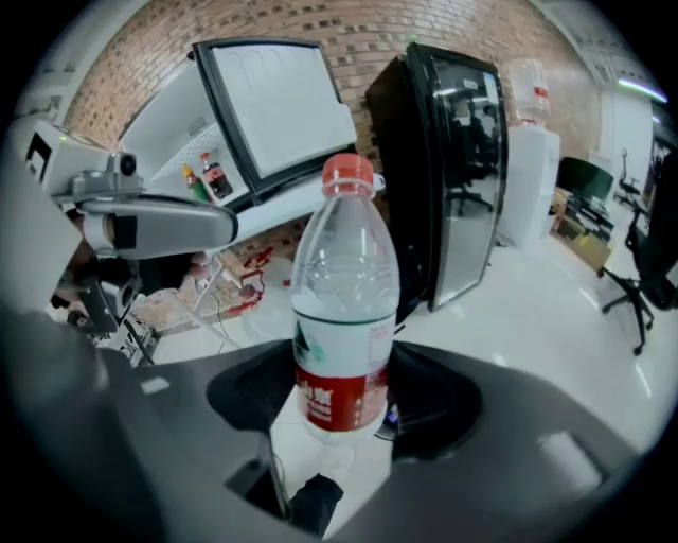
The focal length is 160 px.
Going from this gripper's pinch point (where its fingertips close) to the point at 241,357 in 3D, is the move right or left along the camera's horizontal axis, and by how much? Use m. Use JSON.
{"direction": "left", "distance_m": 0.036}

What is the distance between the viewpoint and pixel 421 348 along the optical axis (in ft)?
0.225

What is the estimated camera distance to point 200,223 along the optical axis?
71mm

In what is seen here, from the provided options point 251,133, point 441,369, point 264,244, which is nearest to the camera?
point 441,369

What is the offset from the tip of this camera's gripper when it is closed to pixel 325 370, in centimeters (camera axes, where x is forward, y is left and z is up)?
(-4.1, 0.0, 0.5)

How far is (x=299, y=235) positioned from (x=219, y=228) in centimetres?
84.2

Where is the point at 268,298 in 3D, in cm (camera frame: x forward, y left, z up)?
(55.4, 26.9, -12.1)

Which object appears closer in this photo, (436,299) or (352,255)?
(352,255)

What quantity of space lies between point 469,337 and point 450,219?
1.841ft

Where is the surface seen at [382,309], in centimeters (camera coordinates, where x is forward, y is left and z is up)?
(6.7, -1.8, -1.9)

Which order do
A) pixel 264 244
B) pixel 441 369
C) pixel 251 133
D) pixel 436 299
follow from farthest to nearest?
pixel 264 244
pixel 436 299
pixel 251 133
pixel 441 369

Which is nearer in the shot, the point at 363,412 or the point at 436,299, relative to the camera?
the point at 363,412

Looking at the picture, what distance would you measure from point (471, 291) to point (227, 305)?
5.659ft

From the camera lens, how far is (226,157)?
1.476 ft

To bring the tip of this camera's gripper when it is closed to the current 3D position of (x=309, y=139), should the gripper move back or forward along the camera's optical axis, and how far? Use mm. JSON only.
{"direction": "forward", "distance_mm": 252}

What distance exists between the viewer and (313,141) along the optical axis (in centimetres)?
36.4

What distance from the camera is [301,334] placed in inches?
2.70

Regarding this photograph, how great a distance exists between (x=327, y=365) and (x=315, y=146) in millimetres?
474

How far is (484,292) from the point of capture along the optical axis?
71.8cm

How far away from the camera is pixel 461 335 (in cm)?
61.5

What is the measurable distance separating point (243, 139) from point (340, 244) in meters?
0.407

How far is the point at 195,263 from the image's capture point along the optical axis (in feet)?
0.361

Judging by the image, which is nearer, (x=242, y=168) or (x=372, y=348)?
(x=372, y=348)

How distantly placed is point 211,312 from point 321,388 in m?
1.610

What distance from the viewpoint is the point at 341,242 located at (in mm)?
67

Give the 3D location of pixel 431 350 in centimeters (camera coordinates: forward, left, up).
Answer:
(6.4, -4.2, -4.0)

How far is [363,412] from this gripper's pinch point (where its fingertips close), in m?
0.050
